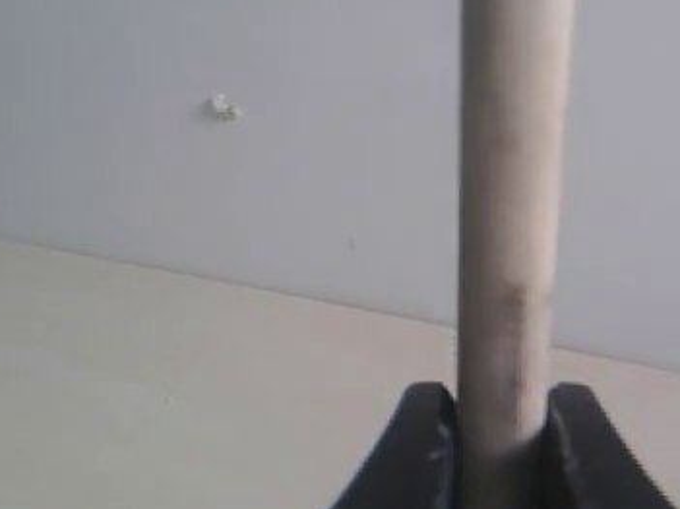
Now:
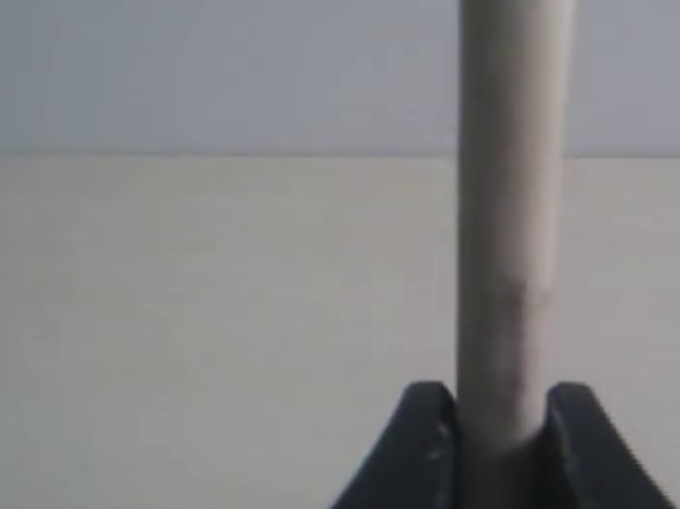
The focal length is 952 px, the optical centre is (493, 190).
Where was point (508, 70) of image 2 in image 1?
moved
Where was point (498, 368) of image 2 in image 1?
moved
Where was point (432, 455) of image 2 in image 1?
on the gripper
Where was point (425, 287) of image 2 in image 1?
[214, 421]
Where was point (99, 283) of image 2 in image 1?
out of view
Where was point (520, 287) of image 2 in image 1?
moved
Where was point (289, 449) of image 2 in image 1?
out of view
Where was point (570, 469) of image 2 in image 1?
on the gripper
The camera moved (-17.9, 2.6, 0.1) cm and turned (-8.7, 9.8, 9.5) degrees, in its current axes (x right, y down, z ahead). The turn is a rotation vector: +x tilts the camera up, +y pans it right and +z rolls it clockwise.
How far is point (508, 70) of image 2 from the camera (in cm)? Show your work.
Same point in image 1: it moved, so can't triangulate
Depth ~ 8.2 cm
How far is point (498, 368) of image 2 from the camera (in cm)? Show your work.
Same point in image 1: it moved, so can't triangulate
Depth ~ 9.6 cm
